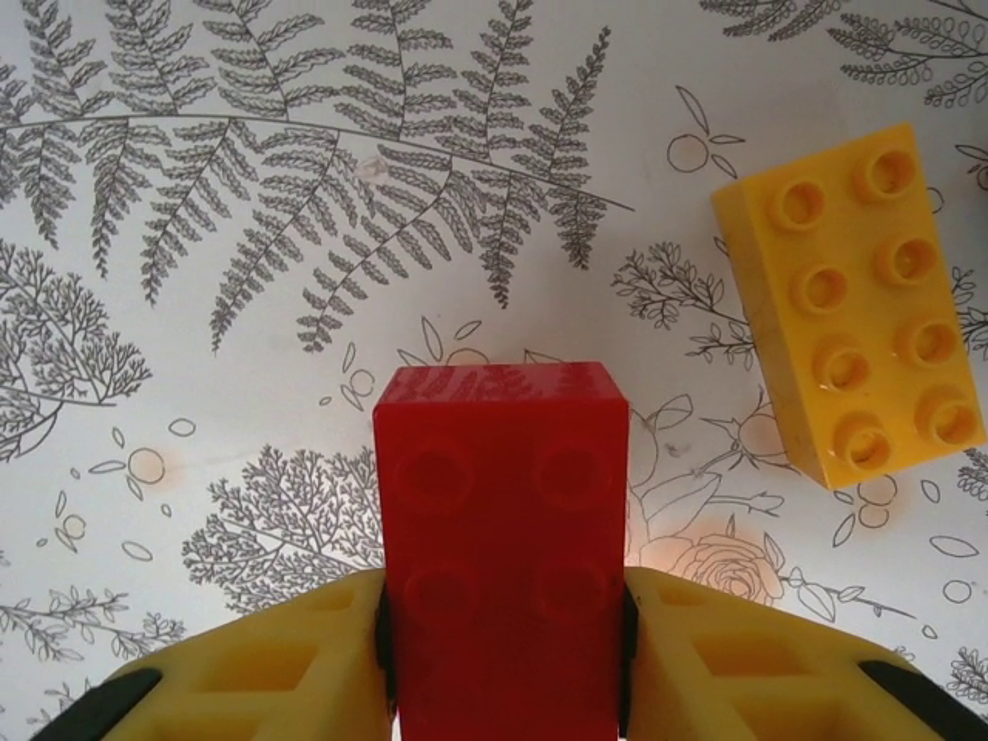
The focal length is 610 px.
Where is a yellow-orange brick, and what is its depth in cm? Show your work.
Pixel: (842, 278)
Opposite edges: (809, 156), (901, 468)
Apparent span = sqrt((901 - 809)^2 + (468 - 156)^2) = 325 px
Real span: about 6.2 cm
Depth = focal length * real span / apparent span = 610 * 6.2 / 325 = 11.6 cm
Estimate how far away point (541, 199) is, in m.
0.131
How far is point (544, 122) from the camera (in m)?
0.128
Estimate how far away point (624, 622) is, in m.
0.083
